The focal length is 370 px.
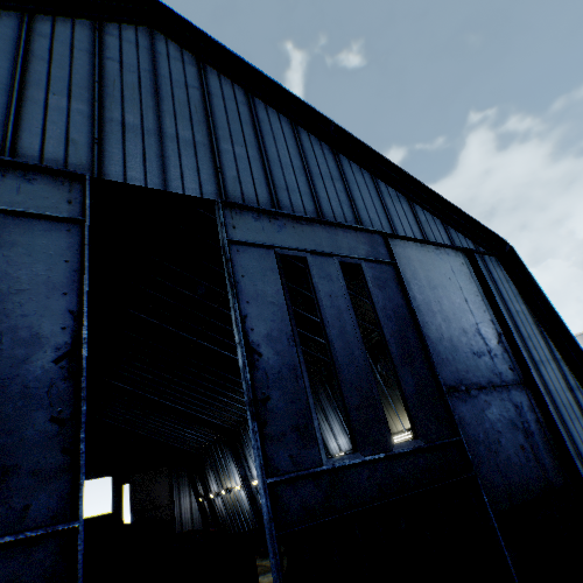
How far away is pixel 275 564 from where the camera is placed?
487cm

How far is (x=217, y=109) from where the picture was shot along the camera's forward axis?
385 inches

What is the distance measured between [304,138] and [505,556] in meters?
11.0

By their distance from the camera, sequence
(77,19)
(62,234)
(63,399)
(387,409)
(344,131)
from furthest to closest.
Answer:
(387,409)
(344,131)
(77,19)
(62,234)
(63,399)

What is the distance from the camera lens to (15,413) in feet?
14.9

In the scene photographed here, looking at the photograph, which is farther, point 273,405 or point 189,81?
point 189,81

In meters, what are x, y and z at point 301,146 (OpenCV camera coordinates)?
(0.31, -4.02, 10.71)

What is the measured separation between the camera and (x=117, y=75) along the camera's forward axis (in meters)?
8.71

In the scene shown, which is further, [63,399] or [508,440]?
[508,440]

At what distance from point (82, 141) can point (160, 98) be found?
249 cm

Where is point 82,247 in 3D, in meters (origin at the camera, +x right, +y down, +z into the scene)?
(-3.29, -0.67, 6.05)

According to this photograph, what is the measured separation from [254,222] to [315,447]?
4699 mm

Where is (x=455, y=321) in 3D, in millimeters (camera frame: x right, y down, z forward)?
(4433, 816, 9897)

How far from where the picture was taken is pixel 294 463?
18.8 feet

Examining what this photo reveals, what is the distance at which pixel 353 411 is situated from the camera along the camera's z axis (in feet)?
22.2

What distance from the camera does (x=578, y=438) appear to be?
32.2 feet

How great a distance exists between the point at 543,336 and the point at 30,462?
13.4m

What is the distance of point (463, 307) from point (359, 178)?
4.80 m

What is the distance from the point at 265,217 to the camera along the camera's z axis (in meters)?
8.33

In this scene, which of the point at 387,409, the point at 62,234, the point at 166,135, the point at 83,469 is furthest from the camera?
the point at 387,409

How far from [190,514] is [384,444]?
47694mm

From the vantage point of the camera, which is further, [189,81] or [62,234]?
[189,81]

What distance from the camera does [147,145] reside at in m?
8.05
